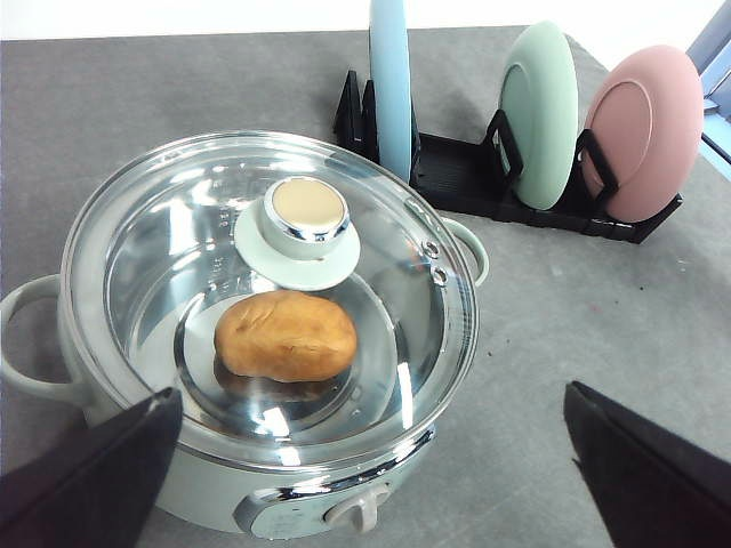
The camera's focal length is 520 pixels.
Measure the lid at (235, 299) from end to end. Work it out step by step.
Physical span ≈ 23.7 cm
Edge pixels: (64, 294), (475, 306)
Span in pixels = √((475 − 64)² + (306 − 294)²) = 411 px
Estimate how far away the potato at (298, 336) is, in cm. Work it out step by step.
Physical span ≈ 9.2 cm
Edge pixels: (215, 336), (355, 336)
Span in pixels = 355 − 215 = 140 px
Depth = focal length × physical span ÷ span in pixels = 520 × 9.2 ÷ 140 = 34.2 cm
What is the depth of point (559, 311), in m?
0.56
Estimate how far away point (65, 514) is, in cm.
7.3
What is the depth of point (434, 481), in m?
0.41
